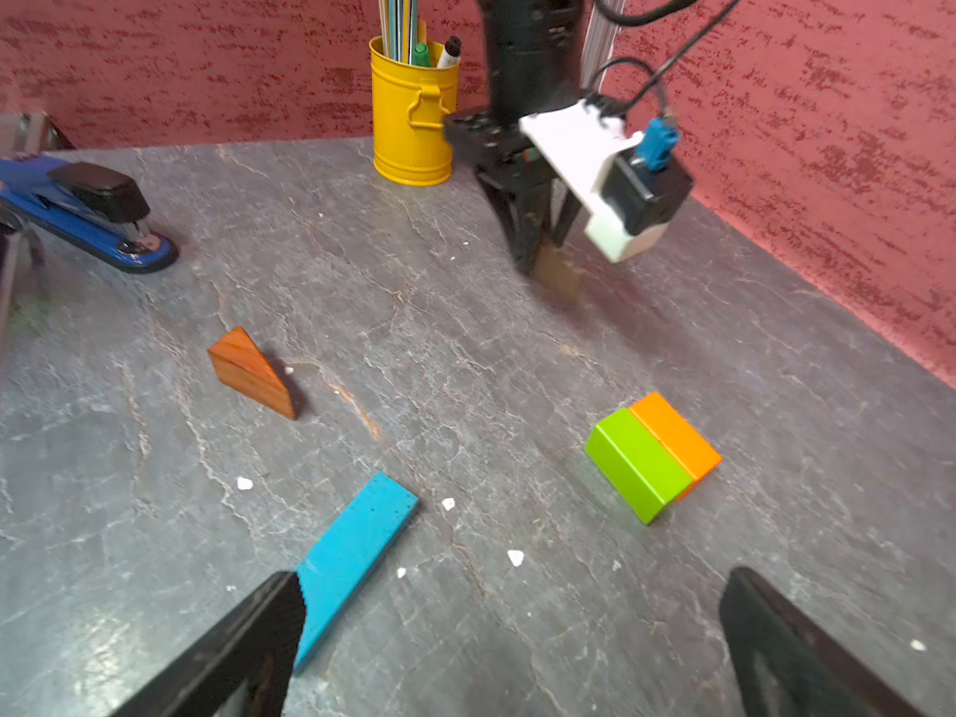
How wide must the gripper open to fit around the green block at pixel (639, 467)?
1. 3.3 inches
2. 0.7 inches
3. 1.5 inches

3. 1.5 inches

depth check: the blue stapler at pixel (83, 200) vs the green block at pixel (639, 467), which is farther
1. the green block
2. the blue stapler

2. the blue stapler

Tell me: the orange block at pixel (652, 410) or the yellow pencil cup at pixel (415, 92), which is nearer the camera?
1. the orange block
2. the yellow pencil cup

1. the orange block

